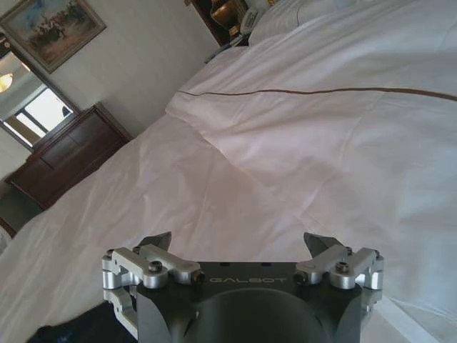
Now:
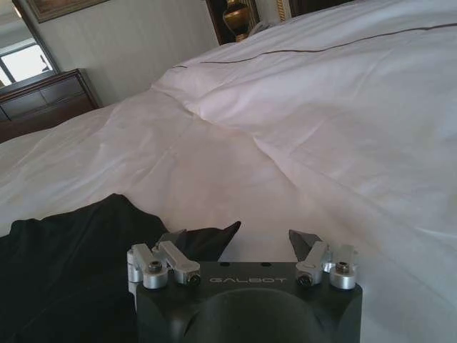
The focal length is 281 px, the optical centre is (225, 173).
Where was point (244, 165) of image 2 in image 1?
[269, 213]
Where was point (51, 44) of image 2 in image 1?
[64, 89]
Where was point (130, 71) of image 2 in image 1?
[140, 91]
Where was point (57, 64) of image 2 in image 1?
[75, 105]
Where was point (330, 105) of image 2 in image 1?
[324, 165]
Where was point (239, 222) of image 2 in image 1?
hidden
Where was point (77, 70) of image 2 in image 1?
[94, 106]
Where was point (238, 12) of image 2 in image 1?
[225, 6]
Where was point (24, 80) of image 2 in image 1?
[54, 129]
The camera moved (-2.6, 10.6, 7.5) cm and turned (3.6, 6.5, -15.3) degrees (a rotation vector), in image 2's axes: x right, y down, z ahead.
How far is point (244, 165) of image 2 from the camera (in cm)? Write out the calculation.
In image 1: (269, 213)
Lens distortion: small
Corrected for the turn = (269, 213) rotated by (-3.6, -6.5, 15.3) degrees = (223, 237)
Shift in y = 237 - 165 = 72 px
Pixels from centre = 237 - 173 = 64 px
Depth = (focal length * move down - pixels from centre * move ahead) / shift = (281 * 10.6 - 64 * 7.5) / 72 = (2978.6 - 480) / 72 = 2498.6 / 72 = 34.7 cm
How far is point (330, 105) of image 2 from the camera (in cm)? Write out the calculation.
In image 1: (324, 165)
Lens distortion: small
Corrected for the turn = (324, 165) rotated by (-3.6, -6.5, 15.3) degrees = (286, 204)
Shift in y = 204 - 105 = 99 px
Pixels from centre = 204 - 173 = 31 px
Depth = (focal length * move down - pixels from centre * move ahead) / shift = (281 * 10.6 - 31 * 7.5) / 99 = (2978.6 - 232.5) / 99 = 2746.1 / 99 = 27.7 cm
